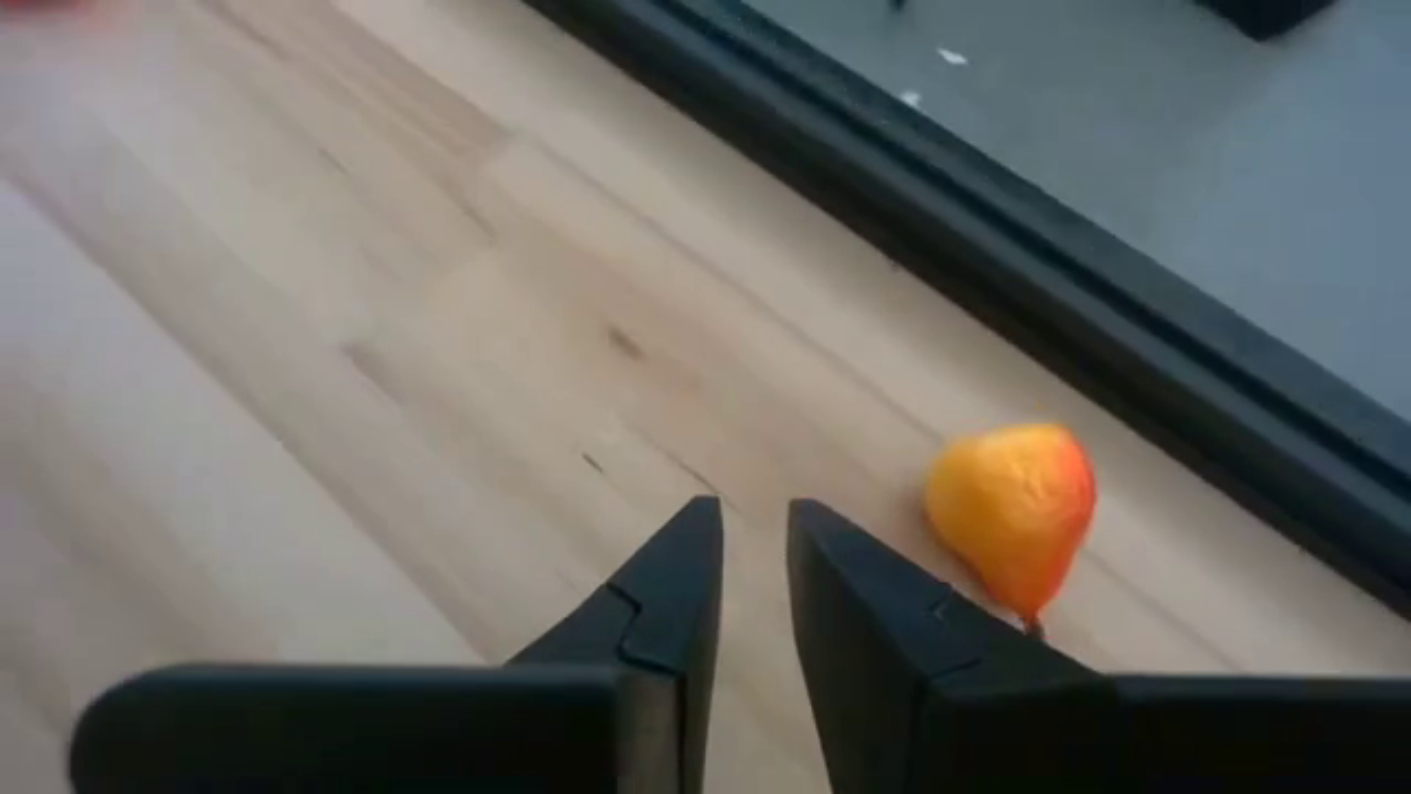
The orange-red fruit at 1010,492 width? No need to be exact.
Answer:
30 mm
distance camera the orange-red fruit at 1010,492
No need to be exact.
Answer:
133 mm
